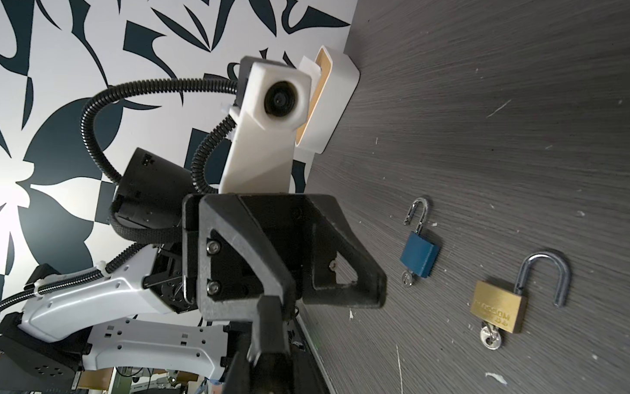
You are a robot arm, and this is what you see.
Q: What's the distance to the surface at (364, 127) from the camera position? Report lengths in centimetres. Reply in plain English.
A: Estimated at 51.5 cm.
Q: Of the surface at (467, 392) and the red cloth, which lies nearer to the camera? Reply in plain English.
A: I don't see a red cloth.
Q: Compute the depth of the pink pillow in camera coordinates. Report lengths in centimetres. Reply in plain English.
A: I'd need a view that shows the pink pillow, and this one doesn't.
